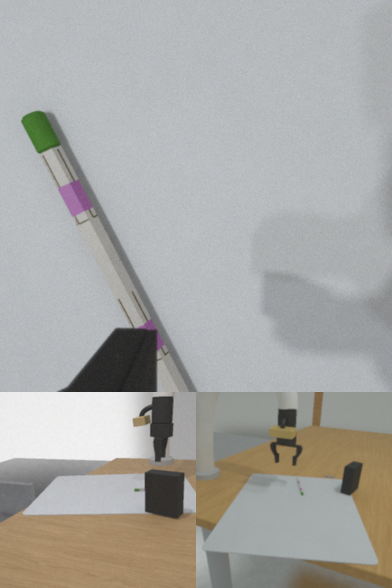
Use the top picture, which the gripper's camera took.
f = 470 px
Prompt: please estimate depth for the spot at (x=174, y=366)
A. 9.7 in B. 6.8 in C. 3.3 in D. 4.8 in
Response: B

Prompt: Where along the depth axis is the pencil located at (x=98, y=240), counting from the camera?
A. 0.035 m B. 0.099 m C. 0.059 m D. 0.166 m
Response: D

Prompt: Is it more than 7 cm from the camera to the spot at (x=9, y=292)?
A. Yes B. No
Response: A

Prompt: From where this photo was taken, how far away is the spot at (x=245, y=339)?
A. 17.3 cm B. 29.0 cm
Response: A

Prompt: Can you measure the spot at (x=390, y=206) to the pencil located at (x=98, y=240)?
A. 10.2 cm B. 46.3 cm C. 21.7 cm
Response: A

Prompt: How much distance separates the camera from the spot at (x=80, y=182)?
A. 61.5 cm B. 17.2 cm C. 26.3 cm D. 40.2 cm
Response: B

